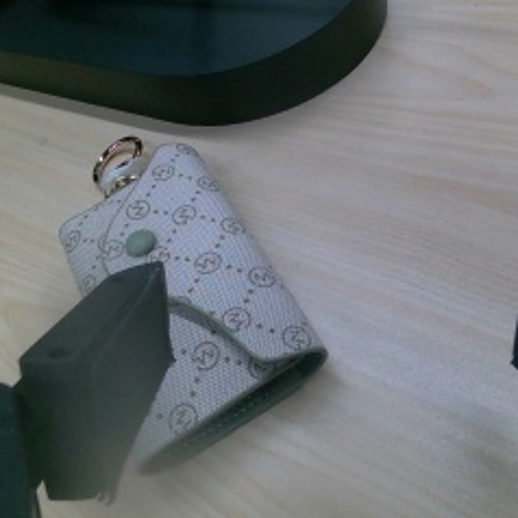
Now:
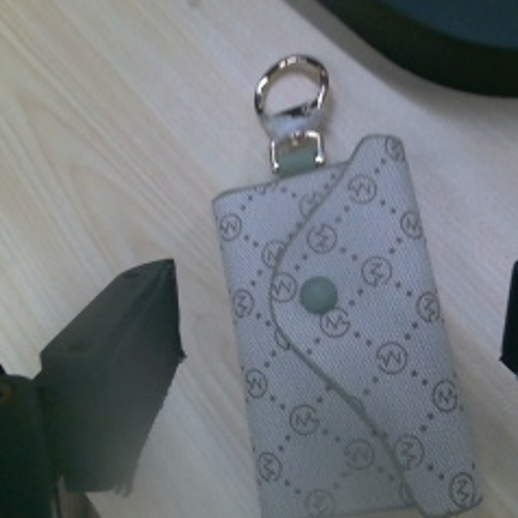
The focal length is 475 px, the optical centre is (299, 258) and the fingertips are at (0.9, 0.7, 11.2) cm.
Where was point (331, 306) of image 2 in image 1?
[152, 247]
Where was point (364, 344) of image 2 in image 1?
[184, 262]
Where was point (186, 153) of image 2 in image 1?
[43, 230]
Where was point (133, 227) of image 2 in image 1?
[2, 298]
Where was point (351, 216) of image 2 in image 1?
[157, 189]
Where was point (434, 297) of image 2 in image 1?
[237, 220]
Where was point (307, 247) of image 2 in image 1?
[128, 218]
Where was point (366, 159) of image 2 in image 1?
[163, 156]
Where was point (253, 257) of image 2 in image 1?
[92, 250]
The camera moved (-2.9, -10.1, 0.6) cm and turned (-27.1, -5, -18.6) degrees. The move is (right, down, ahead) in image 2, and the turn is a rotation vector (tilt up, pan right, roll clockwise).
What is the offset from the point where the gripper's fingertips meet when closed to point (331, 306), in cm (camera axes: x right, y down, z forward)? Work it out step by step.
In image 1: (152, 247)
Lens distortion: small
Corrected for the turn = (152, 247) rotated by (27.1, 5, 18.6) degrees = (229, -41)
Shift in y = -41 − 306 = -347 px
Pixels from centre = -41 − 258 = -299 px
Depth = (focal length × move down − pixels from centre × move ahead) / shift = (475 × (-10.1) − (-299) × 0.6) / (-347) = (-4797.5 − (-179.4)) / (-347) = -4618.1 / (-347) = 13.3 cm
Right of the camera = (x − centre x) × depth / focal length = (331 − 299) × 13.3 / 475 = 0.9 cm
Down from the camera = (y − centre y) × depth / focal length = (306 − 258) × 13.3 / 475 = 1.3 cm
From the fingertips = (right, down, depth) − fingertips = (0.9, 1.3, 13.3) − (0.9, 0.7, 11.2) = (0.0, 0.6, 2.1) cm
Would closing now pinch that exact spot? no
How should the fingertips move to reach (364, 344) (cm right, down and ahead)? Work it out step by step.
In image 1: (184, 262)
Lens distortion: small
Corrected for the turn = (184, 262) rotated by (27.1, 5, 18.6) degrees = (260, -11)
Shift in y = -11 − 344 = -355 px
Pixels from centre = -11 − 258 = -269 px
Depth = (focal length × move down − pixels from centre × move ahead) / shift = (475 × (-10.1) − (-269) × 0.6) / (-355) = (-4797.5 − (-161.4)) / (-355) = -4636.1 / (-355) = 13.1 cm
Right of the camera = (x − centre x) × depth / focal length = (364 − 299) × 13.1 / 475 = 1.8 cm
Down from the camera = (y − centre y) × depth / focal length = (344 − 258) × 13.1 / 475 = 2.4 cm
From the fingertips = (right, down, depth) − fingertips = (1.8, 2.4, 13.1) − (0.9, 0.7, 11.2) = (0.9, 1.7, 1.9) cm
Would closing now pinch that exact spot? no
